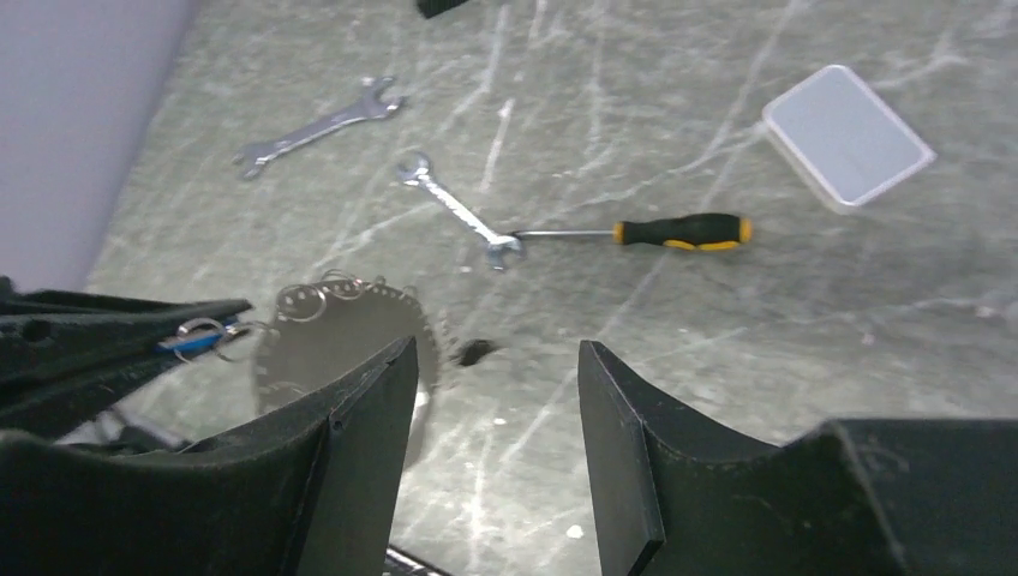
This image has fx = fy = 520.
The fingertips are 29.6 cm off the table.
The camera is 43.7 cm above the table.
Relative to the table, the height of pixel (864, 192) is 2.2 cm.
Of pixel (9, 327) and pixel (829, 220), pixel (829, 220) is lower.
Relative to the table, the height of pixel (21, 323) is 33.5 cm.
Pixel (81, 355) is 31.8 cm above the table.
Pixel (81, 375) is 31.5 cm above the table.
